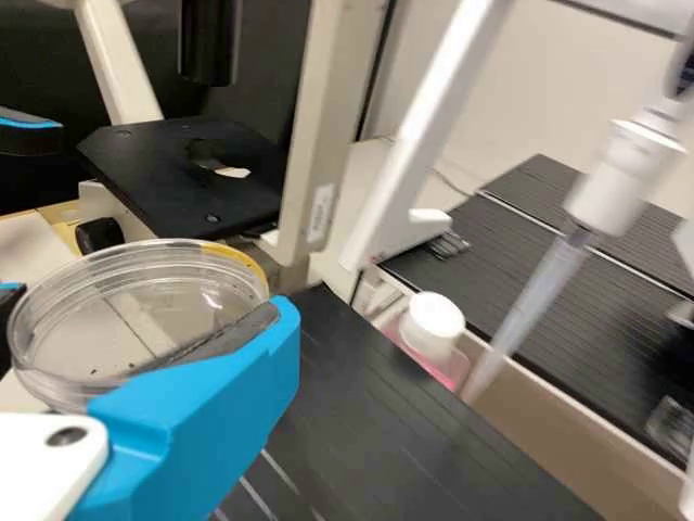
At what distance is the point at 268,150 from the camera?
1.525 feet

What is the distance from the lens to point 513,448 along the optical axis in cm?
30.0

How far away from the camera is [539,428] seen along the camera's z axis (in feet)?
1.232

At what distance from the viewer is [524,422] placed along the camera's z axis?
38.5 cm

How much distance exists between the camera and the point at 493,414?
400 mm

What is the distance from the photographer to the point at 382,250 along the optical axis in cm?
41.1

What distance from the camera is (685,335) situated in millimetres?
471

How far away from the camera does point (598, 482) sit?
0.361 metres
